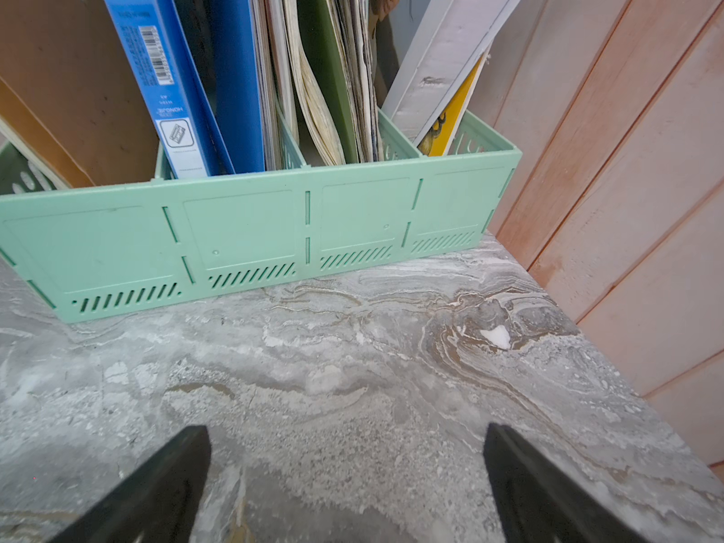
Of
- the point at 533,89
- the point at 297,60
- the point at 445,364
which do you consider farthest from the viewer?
the point at 533,89

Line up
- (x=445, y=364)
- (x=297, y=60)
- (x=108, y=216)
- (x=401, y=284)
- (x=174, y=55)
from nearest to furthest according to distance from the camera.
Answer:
1. (x=174, y=55)
2. (x=108, y=216)
3. (x=297, y=60)
4. (x=445, y=364)
5. (x=401, y=284)

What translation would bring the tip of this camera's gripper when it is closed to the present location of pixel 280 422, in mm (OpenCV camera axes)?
(-44, 32, 78)

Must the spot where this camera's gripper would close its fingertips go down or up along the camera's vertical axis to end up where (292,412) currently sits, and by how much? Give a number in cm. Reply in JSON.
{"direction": "down", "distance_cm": 2.8}

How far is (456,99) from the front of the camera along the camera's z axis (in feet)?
0.768

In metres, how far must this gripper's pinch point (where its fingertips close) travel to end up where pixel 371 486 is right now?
0.085

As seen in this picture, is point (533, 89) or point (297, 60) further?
point (533, 89)

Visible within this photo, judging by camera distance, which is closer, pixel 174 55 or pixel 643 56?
pixel 174 55

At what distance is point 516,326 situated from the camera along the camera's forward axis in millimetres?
244

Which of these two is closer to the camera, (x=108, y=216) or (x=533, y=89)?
(x=108, y=216)

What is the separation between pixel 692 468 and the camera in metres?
0.190

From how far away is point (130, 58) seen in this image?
132 millimetres

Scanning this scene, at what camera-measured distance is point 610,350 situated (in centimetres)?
27.3

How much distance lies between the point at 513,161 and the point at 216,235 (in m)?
0.213

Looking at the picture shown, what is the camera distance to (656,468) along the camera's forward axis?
186 mm

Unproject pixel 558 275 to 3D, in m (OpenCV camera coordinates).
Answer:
(0.193, 0.004, 0.309)

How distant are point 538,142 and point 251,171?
0.896 ft

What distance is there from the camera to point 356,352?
21.0 centimetres

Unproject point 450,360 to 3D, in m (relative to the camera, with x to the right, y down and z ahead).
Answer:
(0.062, 0.058, 0.216)

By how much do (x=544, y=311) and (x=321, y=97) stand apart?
235 millimetres

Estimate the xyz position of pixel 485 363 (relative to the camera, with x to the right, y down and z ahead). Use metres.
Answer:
(0.087, 0.060, 0.219)

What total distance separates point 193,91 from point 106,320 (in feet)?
0.507

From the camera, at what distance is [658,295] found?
0.788 feet

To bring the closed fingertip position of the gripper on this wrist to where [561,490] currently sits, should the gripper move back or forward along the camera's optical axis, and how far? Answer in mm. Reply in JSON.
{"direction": "back", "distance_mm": 30}

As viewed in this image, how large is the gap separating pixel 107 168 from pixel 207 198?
5.9 centimetres

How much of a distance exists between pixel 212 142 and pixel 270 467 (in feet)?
0.577

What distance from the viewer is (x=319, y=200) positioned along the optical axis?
0.194 meters
